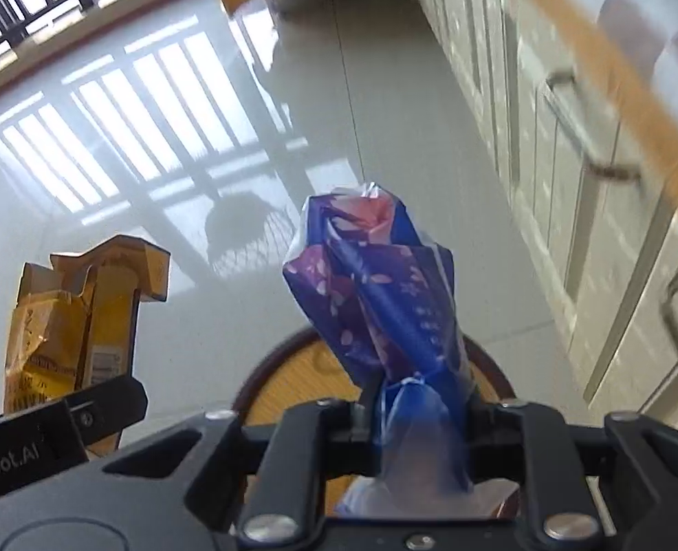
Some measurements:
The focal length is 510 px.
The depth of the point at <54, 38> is 167.7 centimetres.
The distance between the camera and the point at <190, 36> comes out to 140.3 centimetres.
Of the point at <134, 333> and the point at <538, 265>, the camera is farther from the point at <538, 265>.
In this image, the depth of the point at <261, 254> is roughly 85.2 centimetres.
